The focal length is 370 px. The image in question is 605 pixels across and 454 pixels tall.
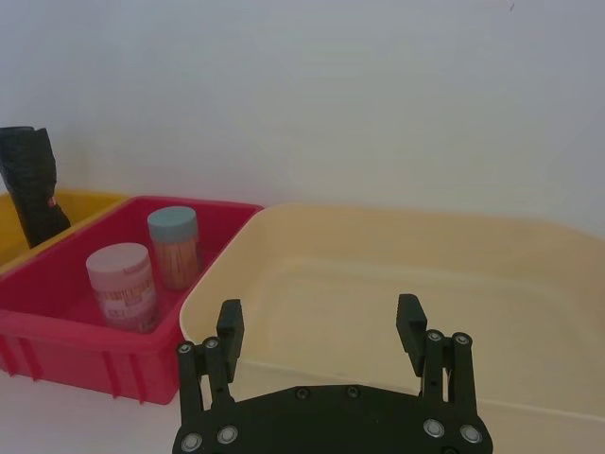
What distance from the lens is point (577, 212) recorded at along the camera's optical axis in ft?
1.297

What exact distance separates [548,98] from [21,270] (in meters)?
0.514

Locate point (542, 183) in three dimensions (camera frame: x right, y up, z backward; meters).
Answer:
(0.253, 0.045, -0.390)

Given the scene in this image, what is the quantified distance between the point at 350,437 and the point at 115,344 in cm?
20.7

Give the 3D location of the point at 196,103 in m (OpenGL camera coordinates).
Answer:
(-0.124, 0.142, -0.432)

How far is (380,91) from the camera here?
1.265 feet

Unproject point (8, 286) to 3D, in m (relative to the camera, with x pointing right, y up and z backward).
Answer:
(-0.250, -0.051, -0.313)

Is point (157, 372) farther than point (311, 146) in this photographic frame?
No

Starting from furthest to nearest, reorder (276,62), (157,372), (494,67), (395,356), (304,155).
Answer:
1. (304,155)
2. (276,62)
3. (494,67)
4. (395,356)
5. (157,372)

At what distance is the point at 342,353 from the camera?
1.092 ft

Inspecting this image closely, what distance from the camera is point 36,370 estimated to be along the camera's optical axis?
0.294m

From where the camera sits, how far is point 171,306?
0.386m

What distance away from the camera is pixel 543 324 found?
36.3 centimetres

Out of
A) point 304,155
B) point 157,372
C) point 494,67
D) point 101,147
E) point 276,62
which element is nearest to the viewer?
point 157,372

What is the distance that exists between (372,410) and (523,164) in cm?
37.0

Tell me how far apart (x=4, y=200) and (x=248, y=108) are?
1.139 feet

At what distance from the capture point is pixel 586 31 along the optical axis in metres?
0.330

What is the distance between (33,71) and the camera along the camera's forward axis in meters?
0.458

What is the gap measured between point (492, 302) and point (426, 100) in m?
0.223

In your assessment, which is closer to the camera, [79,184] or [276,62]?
[276,62]

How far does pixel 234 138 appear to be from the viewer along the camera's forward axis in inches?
17.30

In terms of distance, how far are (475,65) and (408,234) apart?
183 mm

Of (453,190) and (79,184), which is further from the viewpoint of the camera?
(79,184)
